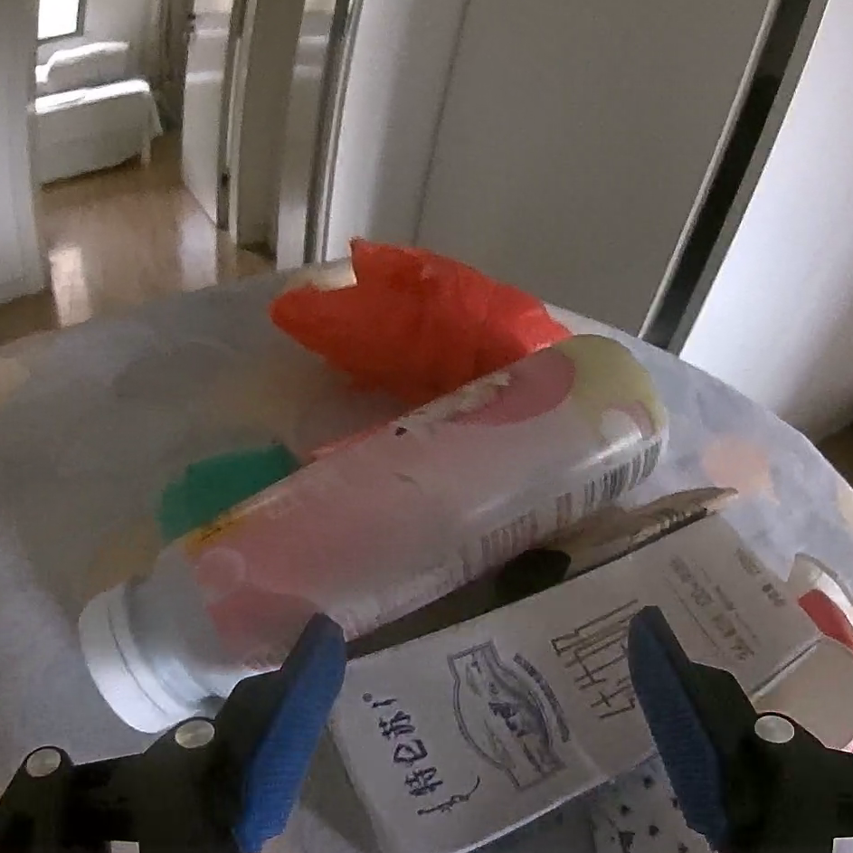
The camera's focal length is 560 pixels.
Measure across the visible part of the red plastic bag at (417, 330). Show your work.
Physical size: about 5.9 cm
Endpoints: (395, 399), (441, 256)
Apparent size = sqrt((441 - 395)^2 + (399 - 256)^2) = 150 px
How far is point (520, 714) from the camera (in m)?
0.116
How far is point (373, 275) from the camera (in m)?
0.196
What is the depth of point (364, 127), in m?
0.752
